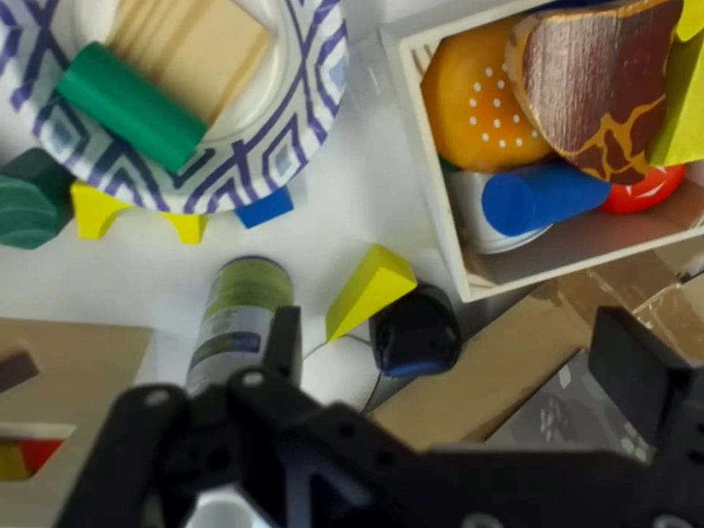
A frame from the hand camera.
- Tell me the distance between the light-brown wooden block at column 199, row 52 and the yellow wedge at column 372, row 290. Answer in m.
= 0.147
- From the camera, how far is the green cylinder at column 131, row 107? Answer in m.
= 0.241
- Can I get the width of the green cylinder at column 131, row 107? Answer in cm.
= 2.9
